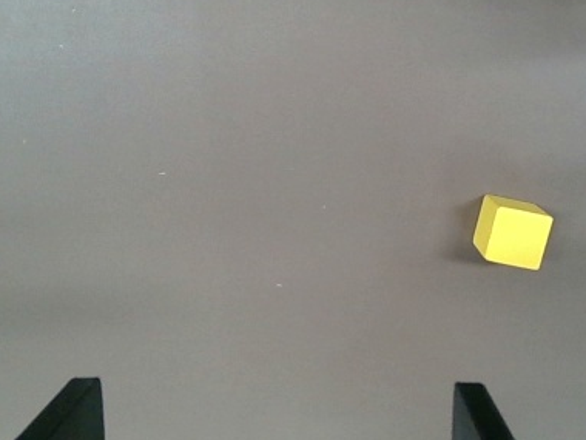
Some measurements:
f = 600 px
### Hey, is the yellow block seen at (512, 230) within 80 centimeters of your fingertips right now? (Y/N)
Y

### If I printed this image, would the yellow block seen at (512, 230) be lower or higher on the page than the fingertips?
higher

